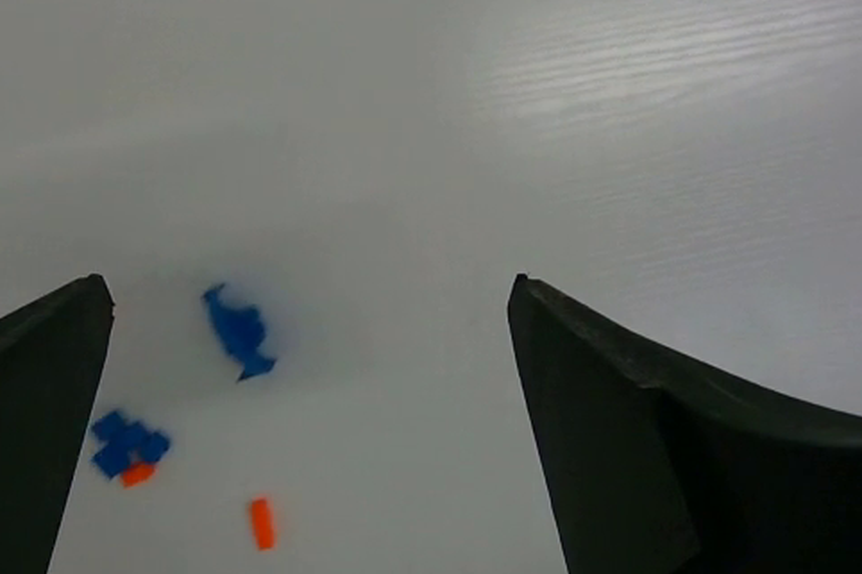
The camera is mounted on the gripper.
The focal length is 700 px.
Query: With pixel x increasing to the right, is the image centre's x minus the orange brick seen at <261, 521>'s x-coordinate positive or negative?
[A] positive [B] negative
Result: A
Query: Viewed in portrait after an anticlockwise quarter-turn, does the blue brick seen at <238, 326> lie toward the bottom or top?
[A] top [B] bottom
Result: B
